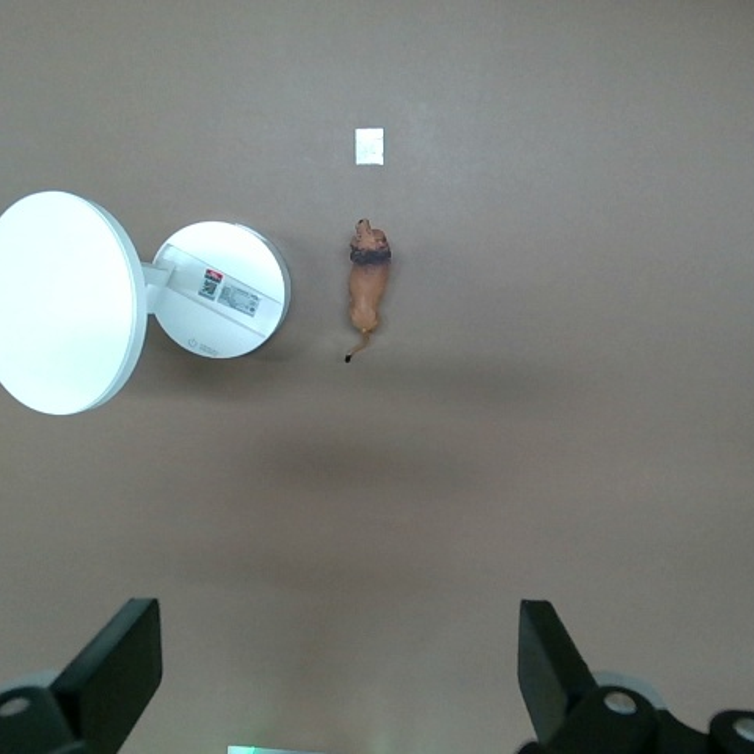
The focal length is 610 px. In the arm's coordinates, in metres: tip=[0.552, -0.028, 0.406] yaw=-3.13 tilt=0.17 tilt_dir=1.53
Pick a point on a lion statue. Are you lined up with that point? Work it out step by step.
Lion statue: pixel (371, 288)
Where the gripper would land: (372, 335)
Error right in the image: about 0.001 m
Error up in the image: about 0.049 m
Image right, in the arm's axes = (cos(yaw), sin(yaw)) = (cos(-3.13), sin(-3.13)) = (-1.000, -0.012)
Image up, in the arm's axes = (-sin(yaw), cos(yaw)) = (0.012, -1.000)
Move = error right * image right + error up * image up = 0.001 * (-1.000, -0.012) + 0.049 * (0.012, -1.000) = (0.000, -0.049) m
Goal = tip + move = (0.552, -0.028) + (0.000, -0.049) = (0.552, -0.077) m
Length of the move = sqrt(0.000^2 + (-0.049)^2) = 0.049 m
Lined up (within 0.02 m)? 0.049 >= 0.02, so no
